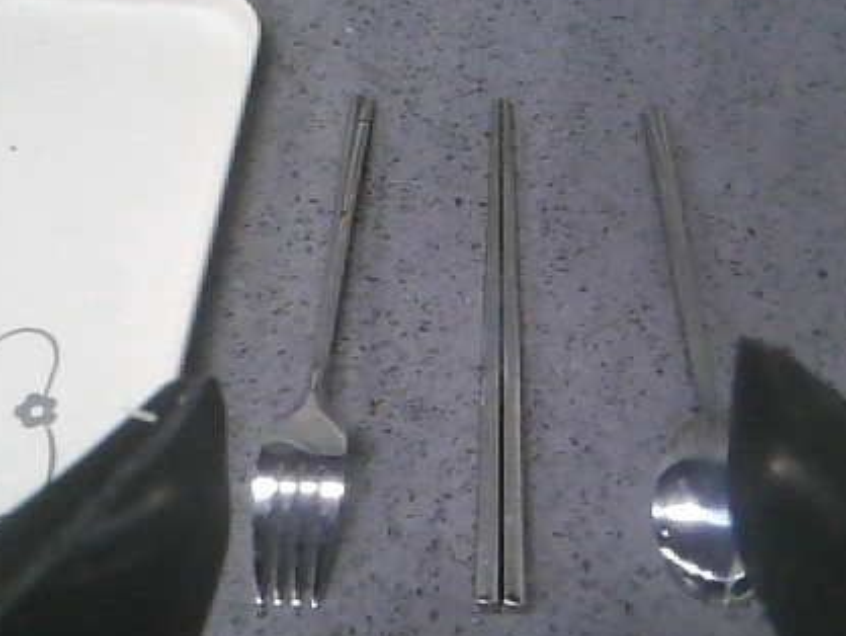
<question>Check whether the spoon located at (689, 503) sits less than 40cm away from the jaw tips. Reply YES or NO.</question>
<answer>YES</answer>
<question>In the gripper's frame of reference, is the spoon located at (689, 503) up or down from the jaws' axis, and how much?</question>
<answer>down by 11.7cm</answer>
